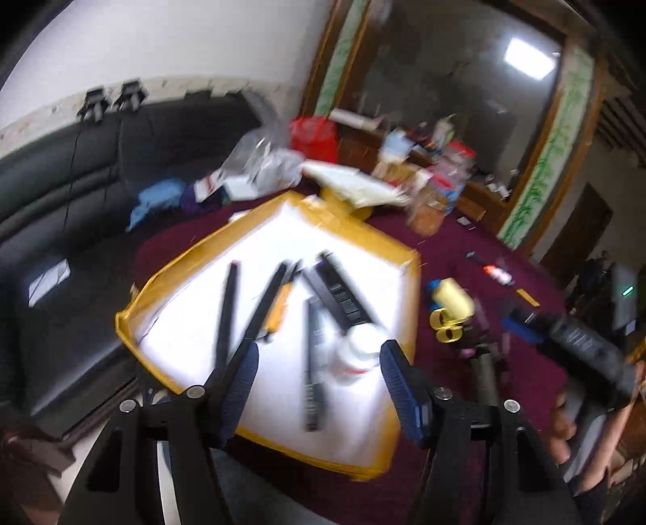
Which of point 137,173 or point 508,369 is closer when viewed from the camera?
point 508,369

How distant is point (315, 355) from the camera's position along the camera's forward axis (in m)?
0.222

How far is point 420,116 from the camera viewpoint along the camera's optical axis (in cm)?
125.1

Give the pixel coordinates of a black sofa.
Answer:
[61,209]

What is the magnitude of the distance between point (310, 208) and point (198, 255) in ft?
0.665

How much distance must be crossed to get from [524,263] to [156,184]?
1.491m

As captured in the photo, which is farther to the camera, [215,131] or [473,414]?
[215,131]

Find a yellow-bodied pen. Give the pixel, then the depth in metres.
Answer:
(278, 309), 0.247 metres

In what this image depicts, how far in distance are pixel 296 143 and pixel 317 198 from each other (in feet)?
2.679

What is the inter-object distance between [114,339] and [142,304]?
1.683 ft

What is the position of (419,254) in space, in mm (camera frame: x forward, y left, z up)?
(459, -198, 47)

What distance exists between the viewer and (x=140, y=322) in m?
0.171

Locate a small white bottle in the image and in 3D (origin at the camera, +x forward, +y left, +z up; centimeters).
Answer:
(357, 351), at (18.3, -2.9, -5.6)

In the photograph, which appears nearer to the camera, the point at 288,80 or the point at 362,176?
the point at 362,176

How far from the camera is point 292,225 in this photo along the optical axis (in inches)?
14.71

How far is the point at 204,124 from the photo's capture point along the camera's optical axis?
36.96 inches

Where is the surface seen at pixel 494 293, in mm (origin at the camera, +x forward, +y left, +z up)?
(445, -383, -34)

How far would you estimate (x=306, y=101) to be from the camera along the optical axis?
141.8 centimetres

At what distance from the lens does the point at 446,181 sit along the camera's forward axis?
18.17 inches

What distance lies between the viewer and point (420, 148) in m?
1.228
